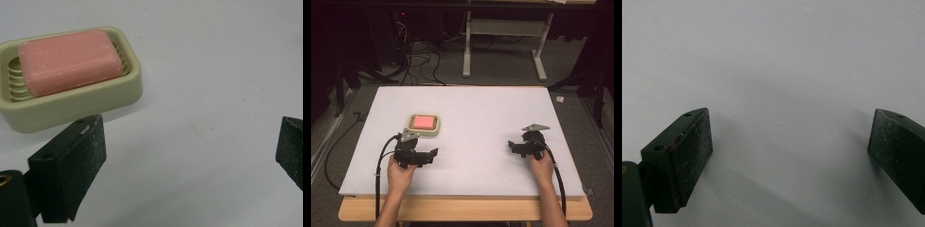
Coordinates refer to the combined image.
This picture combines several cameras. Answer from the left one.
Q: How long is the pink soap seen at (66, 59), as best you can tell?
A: 7.4 cm
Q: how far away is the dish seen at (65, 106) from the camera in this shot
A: 17.0 cm
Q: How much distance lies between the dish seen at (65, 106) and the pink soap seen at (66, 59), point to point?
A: 3.9 cm
